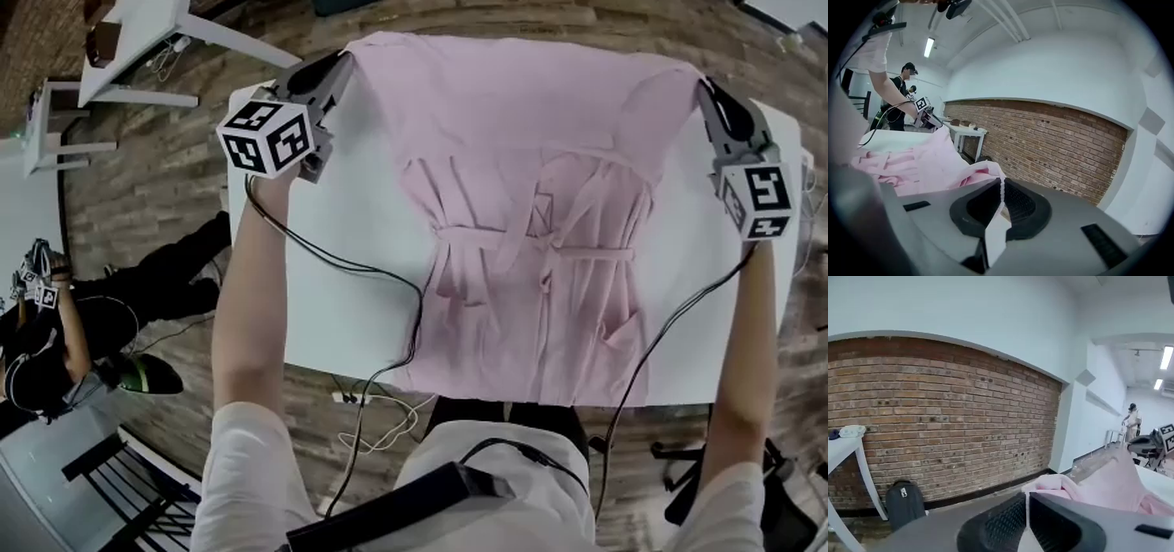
Measured from the camera, the spot at pixel 1015,371 is 1.2m away.
In camera coordinates, the spot at pixel 953,499 has a depth of 1.0m.
How much farther the spot at pixel 1090,364 is than the spot at pixel 937,472 from the camera: 0.4m.
The range from the camera to the spot at pixel 988,413 is 1.1m.
Between the spot at pixel 1002,447 and the spot at pixel 1126,386, the nearer to the camera turns out to be the spot at pixel 1002,447.
As the crow flies, the spot at pixel 1090,364 to the spot at pixel 988,413 is 1.5m.
